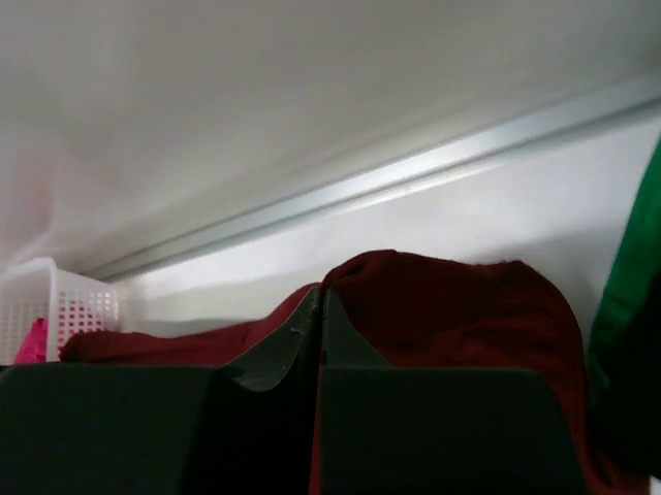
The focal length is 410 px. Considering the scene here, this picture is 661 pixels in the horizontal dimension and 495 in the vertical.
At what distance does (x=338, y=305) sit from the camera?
12.3cm

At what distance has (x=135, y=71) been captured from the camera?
0.731 ft

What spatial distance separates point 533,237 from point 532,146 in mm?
68

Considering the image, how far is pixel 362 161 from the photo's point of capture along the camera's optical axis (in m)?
0.361

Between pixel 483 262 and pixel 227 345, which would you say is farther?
pixel 227 345

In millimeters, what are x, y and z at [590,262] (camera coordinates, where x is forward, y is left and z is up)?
(270, -169, -12)

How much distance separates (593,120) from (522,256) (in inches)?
4.17

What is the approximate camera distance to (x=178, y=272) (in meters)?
0.551

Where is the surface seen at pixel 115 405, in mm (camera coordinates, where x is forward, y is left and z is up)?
(32, 18, -13)

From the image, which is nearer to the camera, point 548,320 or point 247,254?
point 548,320

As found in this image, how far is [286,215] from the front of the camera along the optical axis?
440 mm

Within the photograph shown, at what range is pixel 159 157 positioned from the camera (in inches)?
12.77

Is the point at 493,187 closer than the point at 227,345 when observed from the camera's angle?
Yes

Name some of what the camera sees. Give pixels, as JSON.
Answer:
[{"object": "maroon cloth", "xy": [454, 310]}]

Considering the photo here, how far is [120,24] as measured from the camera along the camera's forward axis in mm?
190

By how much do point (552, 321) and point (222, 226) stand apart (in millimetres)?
378

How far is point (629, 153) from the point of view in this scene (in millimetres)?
264

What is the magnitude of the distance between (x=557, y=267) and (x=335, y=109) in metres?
0.189
